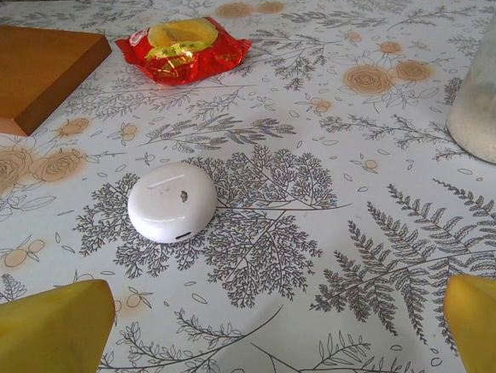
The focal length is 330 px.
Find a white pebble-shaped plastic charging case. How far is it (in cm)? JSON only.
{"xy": [172, 201], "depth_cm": 17.9}
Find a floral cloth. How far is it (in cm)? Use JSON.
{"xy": [353, 204], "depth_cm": 19.9}
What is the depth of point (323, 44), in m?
0.315
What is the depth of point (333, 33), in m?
0.327
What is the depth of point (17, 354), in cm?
6.1
